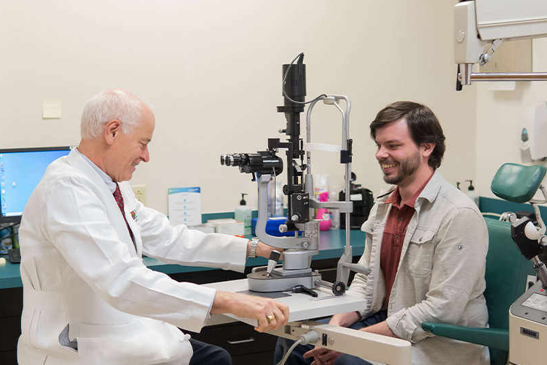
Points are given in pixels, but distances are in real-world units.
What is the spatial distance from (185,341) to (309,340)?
0.43 m

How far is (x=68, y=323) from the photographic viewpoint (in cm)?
188

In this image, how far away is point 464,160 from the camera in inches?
164

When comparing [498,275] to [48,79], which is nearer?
[498,275]

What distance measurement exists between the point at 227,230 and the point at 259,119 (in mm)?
665

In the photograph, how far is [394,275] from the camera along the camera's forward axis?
2.40 meters

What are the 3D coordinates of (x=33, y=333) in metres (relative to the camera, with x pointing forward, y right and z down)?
(1.89, -0.68, 0.43)

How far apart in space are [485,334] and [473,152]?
7.59ft

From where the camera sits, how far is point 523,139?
365 centimetres

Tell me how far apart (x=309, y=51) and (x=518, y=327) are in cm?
231

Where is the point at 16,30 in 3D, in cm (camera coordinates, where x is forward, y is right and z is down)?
(316, -122, -72)

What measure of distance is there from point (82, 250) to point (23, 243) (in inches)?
11.3

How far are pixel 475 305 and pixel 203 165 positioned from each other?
1.76 m

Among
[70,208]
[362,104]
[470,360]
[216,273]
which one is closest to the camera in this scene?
[70,208]

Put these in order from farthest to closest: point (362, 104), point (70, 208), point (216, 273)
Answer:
1. point (362, 104)
2. point (216, 273)
3. point (70, 208)

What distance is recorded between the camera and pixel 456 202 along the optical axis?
89.2 inches

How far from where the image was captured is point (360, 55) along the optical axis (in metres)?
3.87

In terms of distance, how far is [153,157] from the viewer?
11.3 ft

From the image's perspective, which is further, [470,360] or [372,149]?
[372,149]

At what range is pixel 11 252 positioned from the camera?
2971mm

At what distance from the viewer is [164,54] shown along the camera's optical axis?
343cm

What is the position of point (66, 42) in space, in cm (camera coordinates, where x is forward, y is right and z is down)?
(325, -101, -69)
